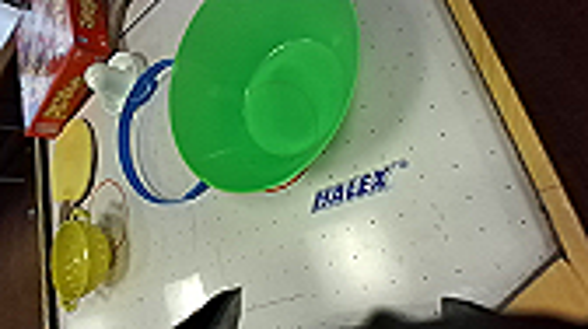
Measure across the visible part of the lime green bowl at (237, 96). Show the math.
True span ≈ 18.6 cm
Edges: (169, 96), (348, 96)
Span in pixels = 348 - 169 = 179 px
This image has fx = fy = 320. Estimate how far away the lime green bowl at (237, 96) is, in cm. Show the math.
Distance = focal length × true span / span in pixels = 320 × 18.6 / 179 = 33.3 cm
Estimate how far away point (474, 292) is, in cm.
23.0
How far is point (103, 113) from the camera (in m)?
0.58
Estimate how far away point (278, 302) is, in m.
0.33
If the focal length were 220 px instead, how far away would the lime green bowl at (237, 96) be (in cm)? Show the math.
Distance = focal length × true span / span in pixels = 220 × 18.6 / 179 = 22.9 cm
